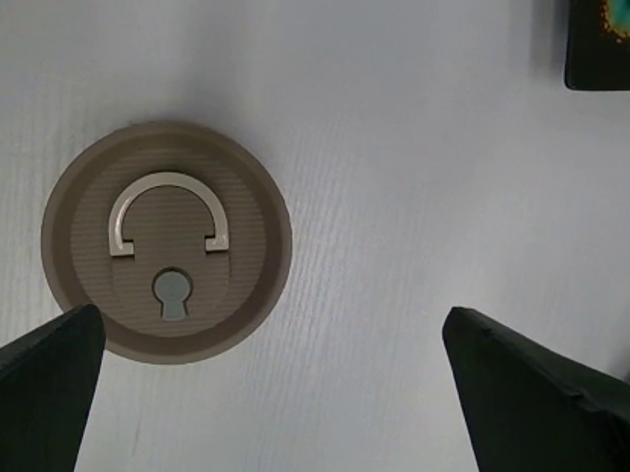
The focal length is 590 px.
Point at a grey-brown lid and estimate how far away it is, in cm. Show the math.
Pixel: (167, 226)
Edges: (76, 159), (260, 324)
Size in pixels = sqrt((260 - 76)^2 + (324 - 159)^2) = 247 px
Real size ≈ 11.4 cm
Distance = focal length * real size / size in pixels = 590 * 11.4 / 247 = 27.2 cm
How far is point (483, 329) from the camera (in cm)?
12.7
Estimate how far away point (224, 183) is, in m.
0.276
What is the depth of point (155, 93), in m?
0.275
